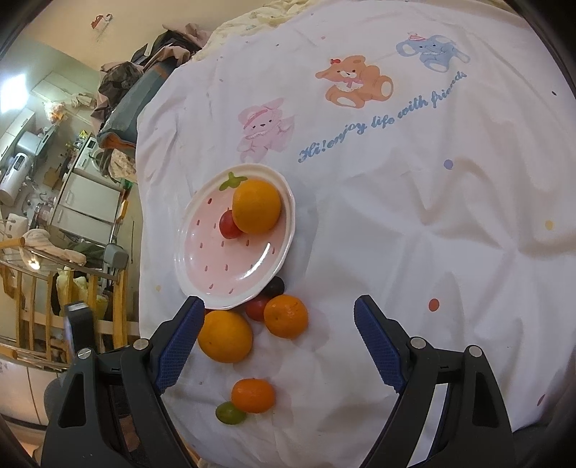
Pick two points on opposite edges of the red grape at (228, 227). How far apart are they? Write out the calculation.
Physical span ≈ 3.5 cm
Edges: (222, 214), (234, 238)
Apparent span = √((234 − 222)² + (238 − 214)²) = 27 px
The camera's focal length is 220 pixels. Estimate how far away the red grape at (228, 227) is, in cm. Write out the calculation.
Depth = focal length × physical span / apparent span = 220 × 3.5 / 27 = 28.5 cm
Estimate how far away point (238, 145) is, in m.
0.339
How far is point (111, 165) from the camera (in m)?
0.693
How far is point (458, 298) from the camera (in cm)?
12.7
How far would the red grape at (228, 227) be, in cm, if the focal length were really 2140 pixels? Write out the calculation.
Depth = focal length × physical span / apparent span = 2140 × 3.5 / 27 = 277.4 cm
